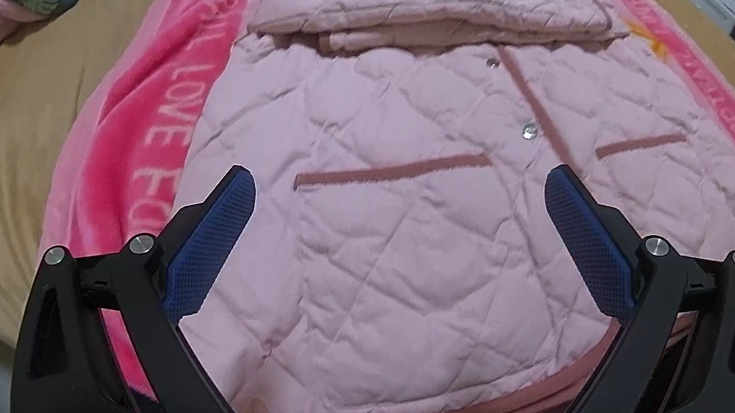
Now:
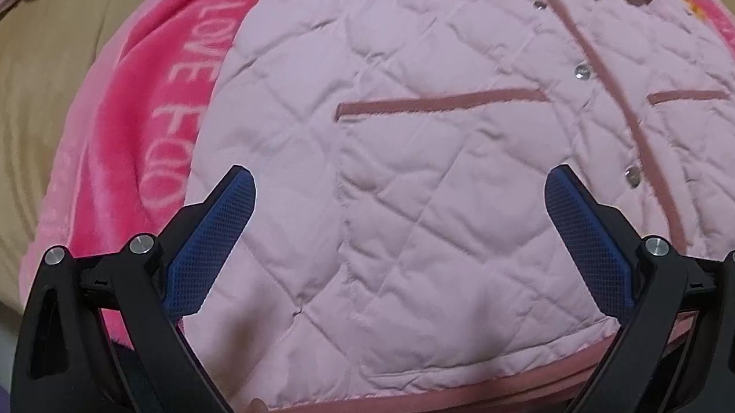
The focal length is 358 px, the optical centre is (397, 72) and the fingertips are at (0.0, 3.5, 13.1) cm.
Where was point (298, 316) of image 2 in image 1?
[267, 359]
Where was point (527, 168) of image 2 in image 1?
[466, 232]
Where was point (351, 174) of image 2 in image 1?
[308, 239]
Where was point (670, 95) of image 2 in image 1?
[619, 146]
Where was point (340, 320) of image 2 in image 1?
[303, 362]
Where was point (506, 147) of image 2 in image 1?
[448, 213]
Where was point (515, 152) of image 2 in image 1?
[455, 217]
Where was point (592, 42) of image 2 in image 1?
[542, 98]
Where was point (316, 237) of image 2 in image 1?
[279, 292]
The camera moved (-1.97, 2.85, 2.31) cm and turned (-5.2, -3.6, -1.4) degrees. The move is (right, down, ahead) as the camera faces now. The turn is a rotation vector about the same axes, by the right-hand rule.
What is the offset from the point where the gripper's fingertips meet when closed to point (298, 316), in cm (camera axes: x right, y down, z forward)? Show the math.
Match in image 1: (267, 359)
Lens distortion: too large to triangulate
Depth: about 14.2 cm
Right of the camera: about -4.9 cm
Down from the camera: about 12.1 cm
From the fingertips = (right, down, depth) - fingertips = (-4.9, 12.1, 14.2) - (0.0, 3.5, 13.1) = (-4.9, 8.6, 1.1) cm
Between the fingers? no
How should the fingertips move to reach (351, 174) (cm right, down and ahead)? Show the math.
Match in image 1: (308, 239)
Lens distortion: too large to triangulate
Depth: about 19.1 cm
Right of the camera: about -2.5 cm
Down from the camera: about 5.6 cm
From the fingertips = (right, down, depth) - fingertips = (-2.5, 5.6, 19.1) - (0.0, 3.5, 13.1) = (-2.5, 2.1, 6.0) cm
Between the fingers? no
